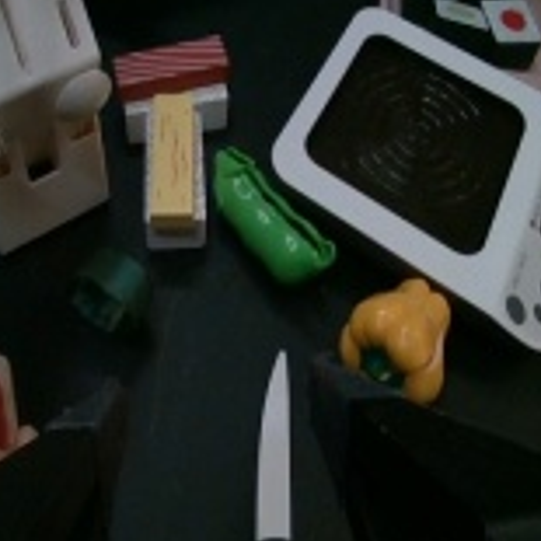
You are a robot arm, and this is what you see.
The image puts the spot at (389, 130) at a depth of 363mm.
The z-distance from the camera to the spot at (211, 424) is 300mm.
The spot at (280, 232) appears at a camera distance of 325mm.
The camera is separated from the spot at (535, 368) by 337mm.
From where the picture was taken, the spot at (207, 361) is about 316mm away.
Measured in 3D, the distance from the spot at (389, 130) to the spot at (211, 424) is 181mm.
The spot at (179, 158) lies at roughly 337mm from the camera.
